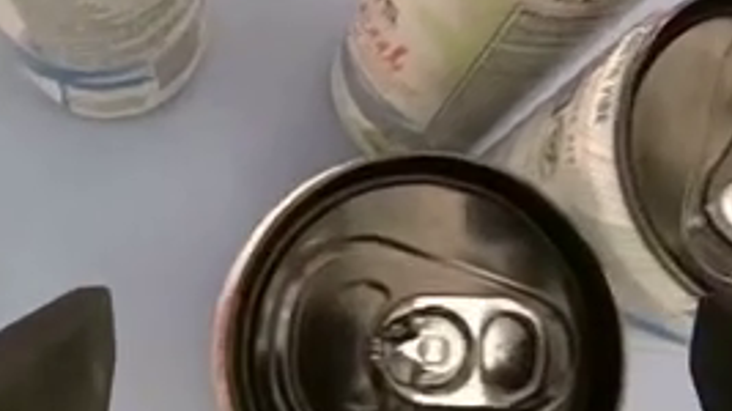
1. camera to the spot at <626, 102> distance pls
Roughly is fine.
Its depth is about 131 millimetres.
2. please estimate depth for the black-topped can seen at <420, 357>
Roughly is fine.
118 millimetres.
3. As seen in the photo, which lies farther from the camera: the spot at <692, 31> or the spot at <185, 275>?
The spot at <185, 275> lies farther out.
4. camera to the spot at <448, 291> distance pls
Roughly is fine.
Its depth is about 121 millimetres.
